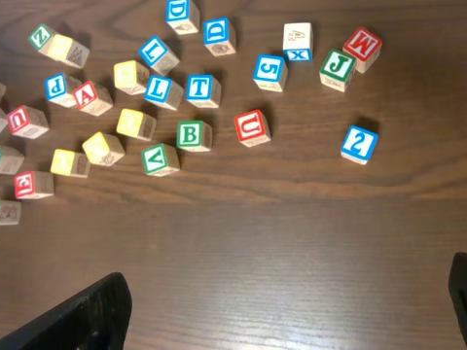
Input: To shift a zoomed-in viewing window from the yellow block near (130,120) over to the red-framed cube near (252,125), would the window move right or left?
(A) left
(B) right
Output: (B) right
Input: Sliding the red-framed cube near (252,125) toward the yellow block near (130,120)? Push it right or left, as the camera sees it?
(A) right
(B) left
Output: (B) left
